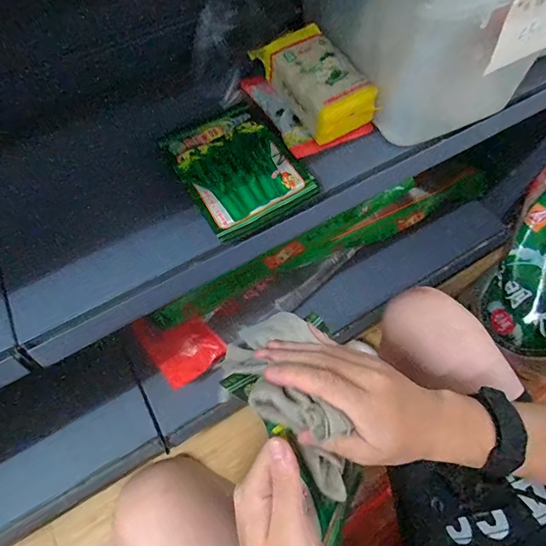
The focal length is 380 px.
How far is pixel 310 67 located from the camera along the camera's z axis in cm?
47.2

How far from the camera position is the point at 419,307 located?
0.472m

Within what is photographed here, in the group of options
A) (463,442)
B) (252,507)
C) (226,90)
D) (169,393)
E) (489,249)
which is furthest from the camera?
(489,249)

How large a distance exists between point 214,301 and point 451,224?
582mm

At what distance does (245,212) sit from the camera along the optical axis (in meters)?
0.436

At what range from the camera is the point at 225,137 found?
486 millimetres

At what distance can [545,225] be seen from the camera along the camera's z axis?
66.8 centimetres

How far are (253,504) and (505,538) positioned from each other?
0.299 metres

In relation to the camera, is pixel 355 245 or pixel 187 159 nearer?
pixel 187 159

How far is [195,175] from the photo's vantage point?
45.8 cm

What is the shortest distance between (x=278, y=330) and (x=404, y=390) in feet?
0.372

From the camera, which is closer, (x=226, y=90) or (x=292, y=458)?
(x=292, y=458)

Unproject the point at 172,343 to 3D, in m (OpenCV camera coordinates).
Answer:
(-0.192, 0.134, 0.735)

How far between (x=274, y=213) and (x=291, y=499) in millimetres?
293

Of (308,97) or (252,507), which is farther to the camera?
(308,97)

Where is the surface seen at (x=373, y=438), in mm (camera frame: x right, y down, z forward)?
(73, 121, 281)

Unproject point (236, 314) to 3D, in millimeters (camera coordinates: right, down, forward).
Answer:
(-73, 84, 769)

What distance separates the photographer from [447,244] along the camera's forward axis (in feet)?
3.010

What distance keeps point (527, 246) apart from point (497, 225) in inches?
9.97

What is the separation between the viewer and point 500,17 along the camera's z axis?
0.342 metres

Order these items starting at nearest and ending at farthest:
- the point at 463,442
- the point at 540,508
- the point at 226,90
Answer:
1. the point at 463,442
2. the point at 540,508
3. the point at 226,90

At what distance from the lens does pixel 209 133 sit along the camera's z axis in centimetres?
49.0

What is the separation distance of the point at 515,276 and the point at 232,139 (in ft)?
1.839
